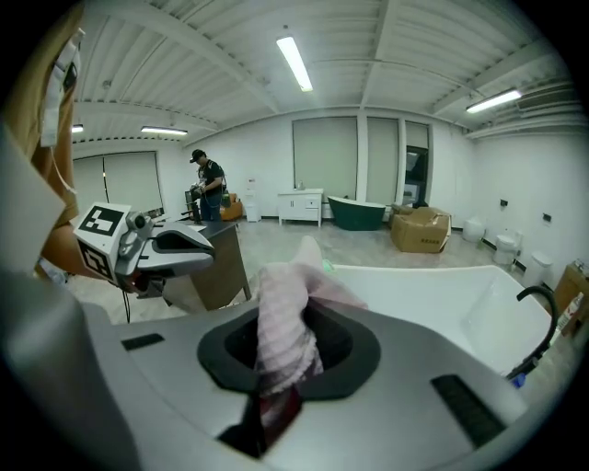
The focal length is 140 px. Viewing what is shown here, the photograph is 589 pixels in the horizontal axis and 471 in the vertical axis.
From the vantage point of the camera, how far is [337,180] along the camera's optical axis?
10.488 feet

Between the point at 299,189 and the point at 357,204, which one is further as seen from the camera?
the point at 299,189

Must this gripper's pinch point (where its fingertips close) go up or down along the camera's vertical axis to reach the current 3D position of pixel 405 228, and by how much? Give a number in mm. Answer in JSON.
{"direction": "up", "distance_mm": 100}

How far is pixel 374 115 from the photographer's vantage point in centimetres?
231.2

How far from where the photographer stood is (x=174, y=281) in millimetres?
751

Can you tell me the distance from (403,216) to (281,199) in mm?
2495

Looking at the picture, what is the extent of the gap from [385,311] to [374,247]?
156.8 cm

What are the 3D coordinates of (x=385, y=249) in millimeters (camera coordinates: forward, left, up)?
(1987, -1467, -291)

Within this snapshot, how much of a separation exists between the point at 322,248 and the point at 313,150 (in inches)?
95.37

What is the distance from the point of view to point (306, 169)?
3.29 metres

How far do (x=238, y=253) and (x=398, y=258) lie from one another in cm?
208.4

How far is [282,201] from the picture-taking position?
3.13m

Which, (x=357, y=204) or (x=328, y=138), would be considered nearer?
(x=357, y=204)

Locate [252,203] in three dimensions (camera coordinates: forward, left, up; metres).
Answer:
(3.629, 1.105, 0.754)

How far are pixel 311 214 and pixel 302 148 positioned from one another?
1679 mm

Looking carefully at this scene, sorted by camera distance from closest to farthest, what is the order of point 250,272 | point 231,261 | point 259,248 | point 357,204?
1. point 231,261
2. point 250,272
3. point 259,248
4. point 357,204

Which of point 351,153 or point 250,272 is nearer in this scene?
point 250,272

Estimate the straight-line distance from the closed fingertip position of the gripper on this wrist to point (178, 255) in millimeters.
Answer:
153

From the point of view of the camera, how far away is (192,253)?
0.537ft

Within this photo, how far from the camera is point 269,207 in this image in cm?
385.1

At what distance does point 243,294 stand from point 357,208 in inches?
95.51

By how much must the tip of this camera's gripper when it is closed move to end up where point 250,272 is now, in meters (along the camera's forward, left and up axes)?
(1.560, 0.531, -0.464)

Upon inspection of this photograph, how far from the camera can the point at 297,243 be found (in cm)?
240.1

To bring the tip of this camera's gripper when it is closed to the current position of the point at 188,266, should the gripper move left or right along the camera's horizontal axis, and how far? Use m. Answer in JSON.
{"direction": "left", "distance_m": 0.133}

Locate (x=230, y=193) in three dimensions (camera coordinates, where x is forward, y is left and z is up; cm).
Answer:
(404.0, 196.5, 118.7)

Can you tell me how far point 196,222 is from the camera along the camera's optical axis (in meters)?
1.05

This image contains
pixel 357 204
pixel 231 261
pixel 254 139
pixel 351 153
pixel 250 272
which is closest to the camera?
pixel 231 261
